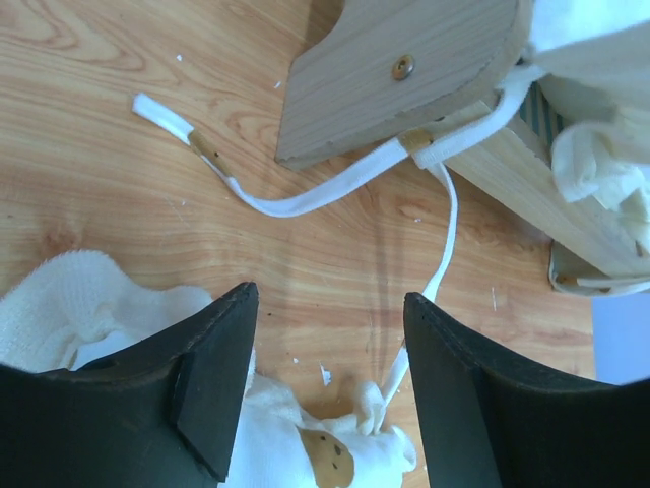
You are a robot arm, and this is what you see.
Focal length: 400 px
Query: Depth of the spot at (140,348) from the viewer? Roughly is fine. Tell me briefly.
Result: Around 9 cm.
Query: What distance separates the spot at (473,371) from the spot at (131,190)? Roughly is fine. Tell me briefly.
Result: Looks like 17 cm.
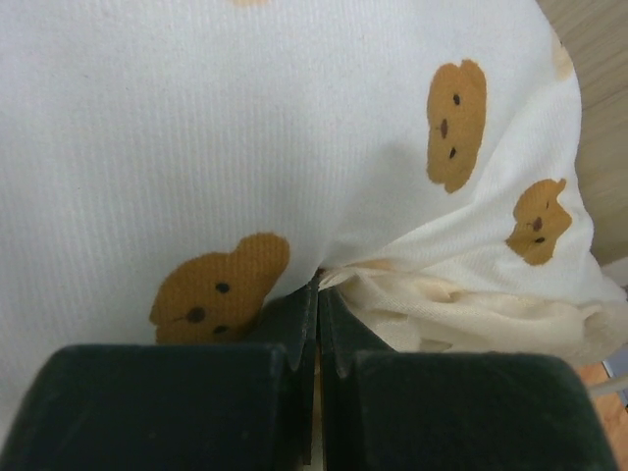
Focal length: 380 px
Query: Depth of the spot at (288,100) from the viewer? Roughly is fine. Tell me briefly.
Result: Around 9 cm.
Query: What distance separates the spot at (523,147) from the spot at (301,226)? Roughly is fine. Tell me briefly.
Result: Looks like 10 cm.
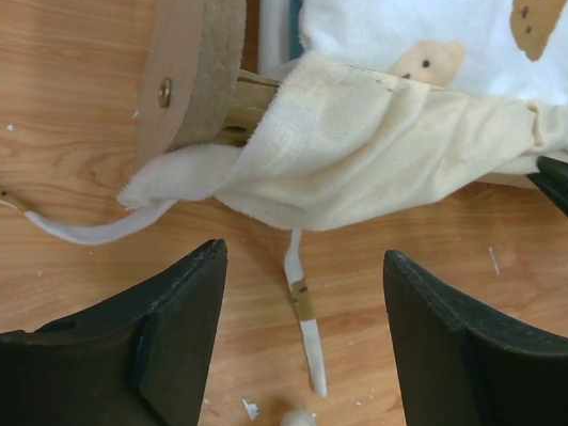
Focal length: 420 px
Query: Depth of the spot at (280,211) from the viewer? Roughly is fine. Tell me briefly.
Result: Around 18 cm.
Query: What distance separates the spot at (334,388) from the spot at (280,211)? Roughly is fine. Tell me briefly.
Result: Looks like 16 cm.
